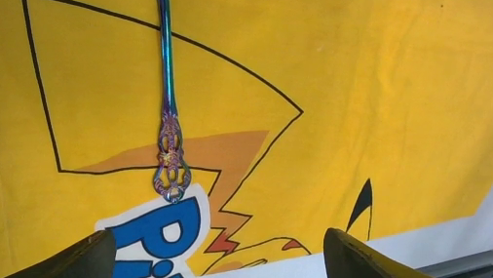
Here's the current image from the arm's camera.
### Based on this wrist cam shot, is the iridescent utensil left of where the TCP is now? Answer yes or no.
yes

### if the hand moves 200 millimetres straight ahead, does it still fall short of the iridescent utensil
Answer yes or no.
no

